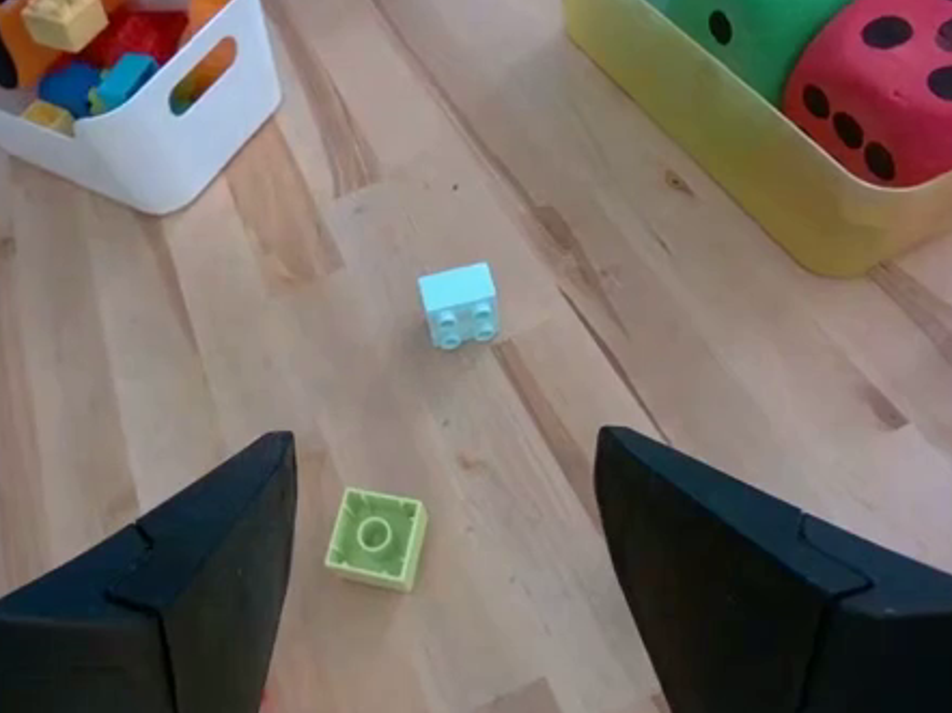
Along the gripper's pointing direction, the light green block near (375, 539) lies ahead of the fingertips by 13.3 centimetres.
The displacement from the fingertips to the yellow tray near (722, 160) in the end-effector frame is 14.8 centimetres right, 2.2 centimetres up and 25.3 centimetres forward.
Compared with the fingertips, the light green block near (375, 539) sits off to the side by 1.8 centimetres left.
As shown by the wrist cam, the gripper reaches the white tray near (151, 149) in aim by moving up.
To line up with the red die near (948, 85), the gripper must shift right.
With the gripper as reference, the white tray near (151, 149) sits to the left.
The along-axis distance from the fingertips to the red die near (948, 85) works out to 17.7 centimetres.
